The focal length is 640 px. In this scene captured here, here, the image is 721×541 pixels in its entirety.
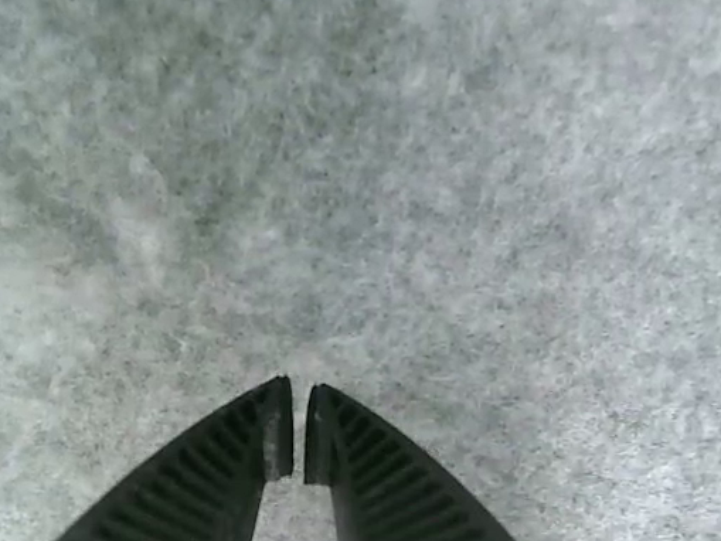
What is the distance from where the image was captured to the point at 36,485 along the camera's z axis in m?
0.18

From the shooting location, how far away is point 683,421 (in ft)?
0.55

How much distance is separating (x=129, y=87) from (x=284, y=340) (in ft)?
0.22

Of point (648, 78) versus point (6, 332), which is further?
point (6, 332)

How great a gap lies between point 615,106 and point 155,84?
0.310 feet

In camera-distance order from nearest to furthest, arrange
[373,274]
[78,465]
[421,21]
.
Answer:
[421,21] → [373,274] → [78,465]

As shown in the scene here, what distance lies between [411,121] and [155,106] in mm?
54

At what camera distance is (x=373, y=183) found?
14.2cm

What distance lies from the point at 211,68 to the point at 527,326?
93 millimetres

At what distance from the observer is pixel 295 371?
16.1cm

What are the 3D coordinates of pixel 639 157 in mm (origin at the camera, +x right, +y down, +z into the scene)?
(58, -23, 140)

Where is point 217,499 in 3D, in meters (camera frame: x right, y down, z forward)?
(-0.022, 0.035, 0.096)

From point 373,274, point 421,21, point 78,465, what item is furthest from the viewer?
point 78,465

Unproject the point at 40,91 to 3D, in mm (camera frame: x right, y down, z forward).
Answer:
(-68, -38, 134)

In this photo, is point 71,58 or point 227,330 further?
point 227,330

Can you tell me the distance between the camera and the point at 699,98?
0.442ft

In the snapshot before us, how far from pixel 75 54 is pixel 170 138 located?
2.5cm

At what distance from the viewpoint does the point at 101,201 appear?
14.3 cm

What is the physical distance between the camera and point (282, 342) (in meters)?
0.16

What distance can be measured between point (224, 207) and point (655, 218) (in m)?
0.10

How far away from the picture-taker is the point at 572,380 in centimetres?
16.3

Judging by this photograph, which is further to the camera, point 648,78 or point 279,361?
point 279,361

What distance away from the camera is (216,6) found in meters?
0.13
